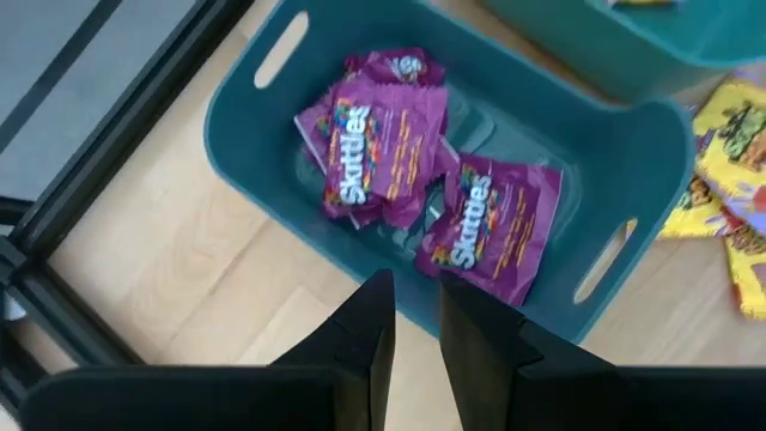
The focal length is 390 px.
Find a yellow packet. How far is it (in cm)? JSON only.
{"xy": [746, 243], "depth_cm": 22.1}
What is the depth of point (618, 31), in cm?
17.8
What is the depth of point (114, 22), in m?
1.27
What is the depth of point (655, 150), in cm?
17.8
